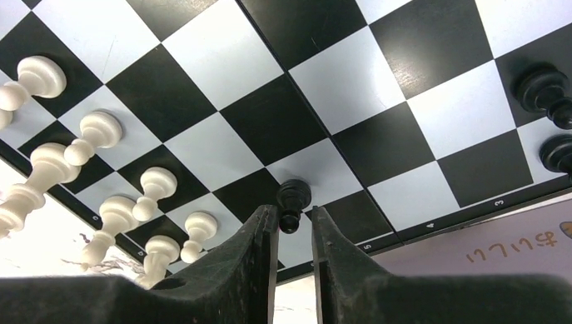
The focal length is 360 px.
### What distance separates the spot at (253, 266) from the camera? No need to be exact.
About 9 cm from the camera.

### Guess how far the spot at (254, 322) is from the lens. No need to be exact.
Looks like 9 cm.

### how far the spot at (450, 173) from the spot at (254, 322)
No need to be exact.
About 10 cm.

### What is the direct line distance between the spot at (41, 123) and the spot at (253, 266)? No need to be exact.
Approximately 13 cm.

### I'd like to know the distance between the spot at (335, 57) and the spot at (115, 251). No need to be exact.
My estimate is 19 cm.

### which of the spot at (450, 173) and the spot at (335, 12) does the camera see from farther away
It would be the spot at (450, 173).

